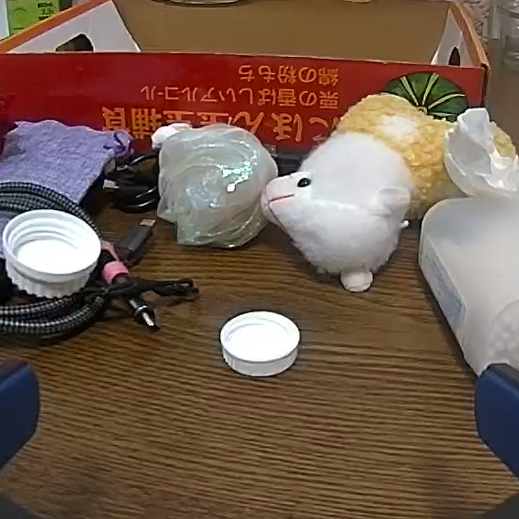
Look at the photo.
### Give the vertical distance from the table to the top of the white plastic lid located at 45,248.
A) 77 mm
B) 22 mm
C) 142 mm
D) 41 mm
D)

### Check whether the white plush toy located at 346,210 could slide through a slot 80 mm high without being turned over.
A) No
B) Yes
B)

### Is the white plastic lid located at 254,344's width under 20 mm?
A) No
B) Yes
A)

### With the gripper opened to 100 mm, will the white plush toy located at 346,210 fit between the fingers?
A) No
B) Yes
B)

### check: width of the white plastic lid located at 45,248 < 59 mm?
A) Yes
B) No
A)

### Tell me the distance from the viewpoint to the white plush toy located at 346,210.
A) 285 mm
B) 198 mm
A)

